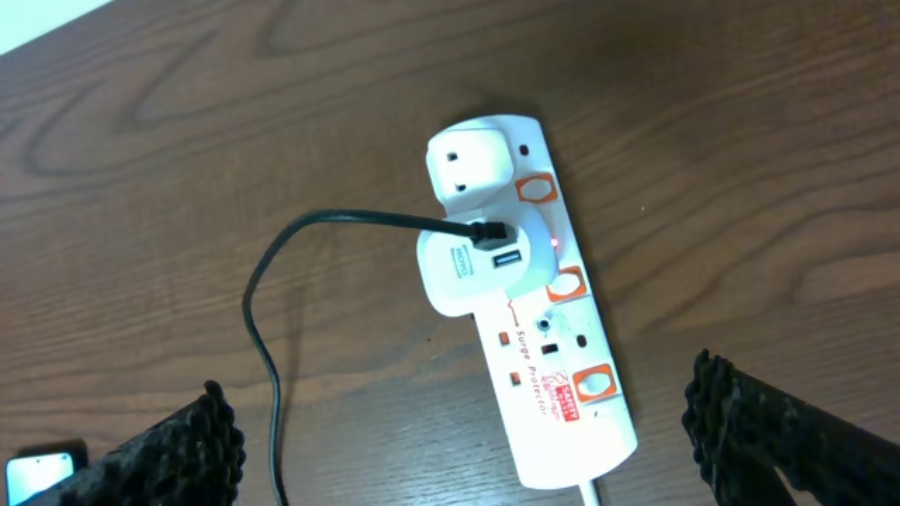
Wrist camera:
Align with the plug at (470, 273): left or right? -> Confirmed: right.
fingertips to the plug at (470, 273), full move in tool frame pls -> The gripper should go 0.5 inches to the right, 1.4 inches down and 5.2 inches forward.
